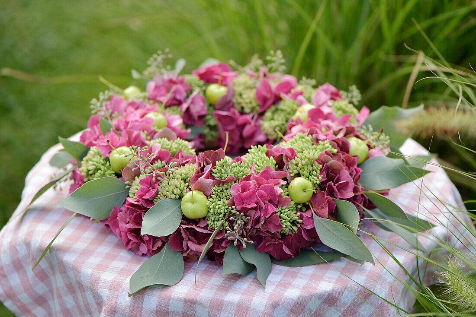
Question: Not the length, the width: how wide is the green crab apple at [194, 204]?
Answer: 1.0in

